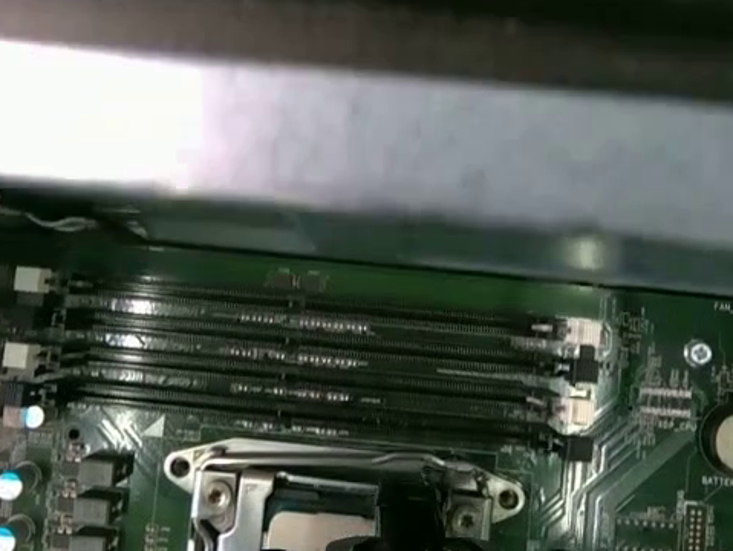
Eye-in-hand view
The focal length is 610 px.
What depth does the camera see the surface at (60, 300) at? Report lengths in cm.
Answer:
16.8 centimeters.
What distance is the surface at (661, 288) from the camera at? Report lengths in cm.
Answer:
17.8 centimeters.
How much distance lies between the surface at (591, 355) and the surface at (436, 476), point to point? Report lengths in cm.
Answer:
5.4 centimeters.
Next, the distance between the surface at (548, 271) and the surface at (60, 300). Report lengths in cm.
Answer:
13.6 centimeters.
The surface at (661, 288) to the surface at (218, 306), how far? Report lengths in cm.
Answer:
13.1 centimeters.
Give the depth of the surface at (218, 306) relative to the camera. Report lengths in cm.
Answer:
17.6 centimeters.
